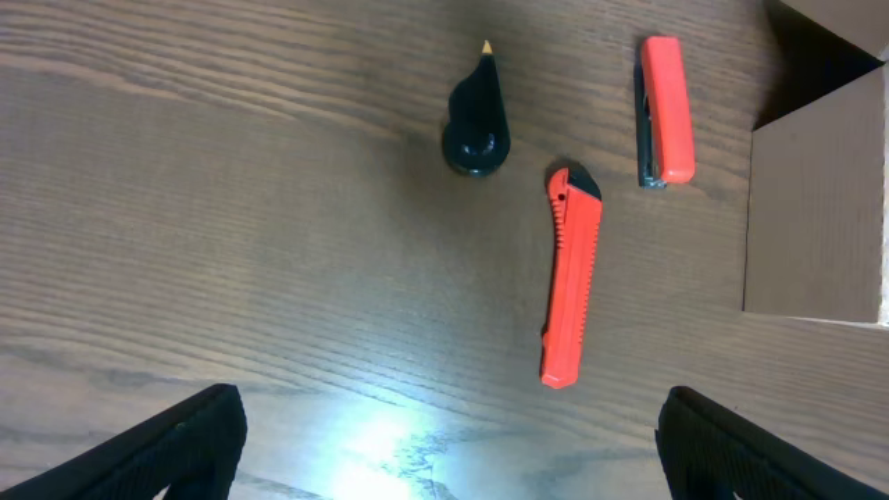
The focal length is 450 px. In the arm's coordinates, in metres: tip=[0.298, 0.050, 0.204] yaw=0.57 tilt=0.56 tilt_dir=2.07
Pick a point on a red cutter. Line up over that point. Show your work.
Red cutter: at (575, 196)
Spot straight below the gripper: (431, 333)
Offset right in the image ~ 0.096 m
Offset up in the image ~ 0.093 m
Image right, in the arm's axes = (cos(yaw), sin(yaw)) = (cos(0.57), sin(0.57)) = (0.842, 0.540)
Image up, in the arm's axes = (-sin(yaw), cos(yaw)) = (-0.540, 0.842)
Move = offset right * image right + offset up * image up = 0.096 * (0.842, 0.540) + 0.093 * (-0.540, 0.842) = (0.031, 0.130) m
New position = tip + move = (0.298, 0.050) + (0.031, 0.130) = (0.329, 0.180) m
Distance to move = sqrt(0.031**2 + 0.130**2) = 0.134 m
Lined up before moving (within 0.02 m)? 0.134 >= 0.02, so no
